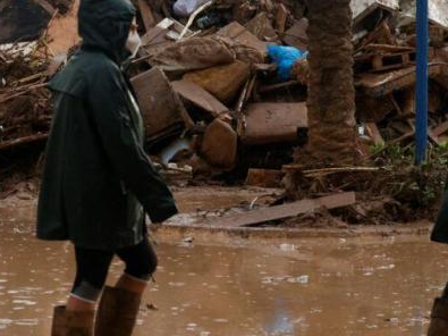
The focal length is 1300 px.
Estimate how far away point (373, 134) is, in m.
16.02
